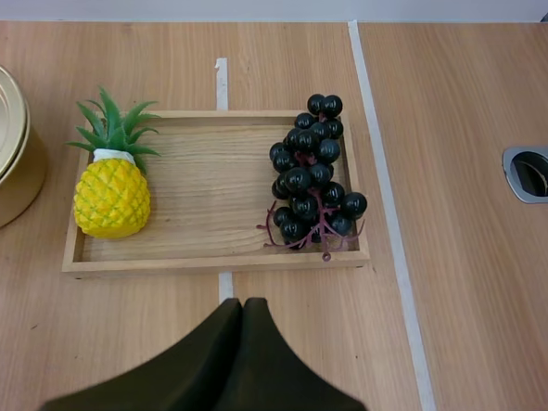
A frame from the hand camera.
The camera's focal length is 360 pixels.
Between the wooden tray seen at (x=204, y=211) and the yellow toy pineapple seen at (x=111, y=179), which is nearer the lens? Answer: yellow toy pineapple
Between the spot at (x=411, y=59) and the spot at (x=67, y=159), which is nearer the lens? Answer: spot at (x=67, y=159)
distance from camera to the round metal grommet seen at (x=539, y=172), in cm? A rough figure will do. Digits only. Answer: 39
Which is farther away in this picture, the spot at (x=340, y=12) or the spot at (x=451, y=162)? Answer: spot at (x=340, y=12)
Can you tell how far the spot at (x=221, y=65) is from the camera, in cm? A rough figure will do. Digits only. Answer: 42
